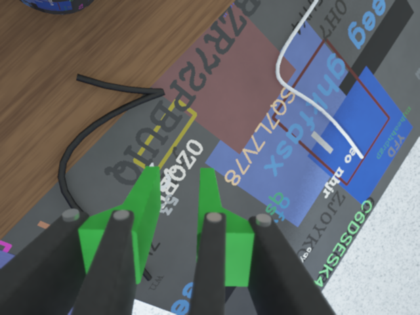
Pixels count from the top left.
The point at 320,140 — depth? -> 33.6 cm or so.
How far from the camera would you say the point at 236,307 is? -> Looks like 33.8 cm.
depth from camera for the point at 261,203 -> Roughly 32.2 cm.
